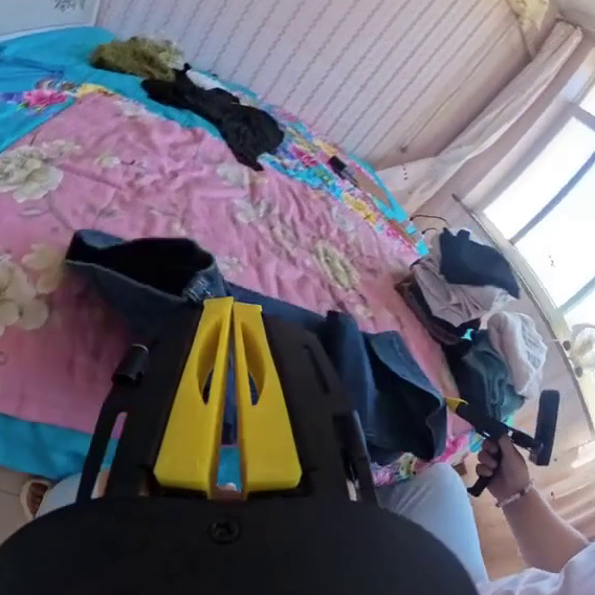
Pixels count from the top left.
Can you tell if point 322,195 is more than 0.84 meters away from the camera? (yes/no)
yes
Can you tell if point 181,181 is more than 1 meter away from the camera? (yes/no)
no
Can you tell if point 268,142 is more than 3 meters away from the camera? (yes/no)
no
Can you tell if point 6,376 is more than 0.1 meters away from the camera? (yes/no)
yes
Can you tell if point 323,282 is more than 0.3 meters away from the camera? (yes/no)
yes
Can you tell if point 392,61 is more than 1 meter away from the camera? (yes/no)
yes
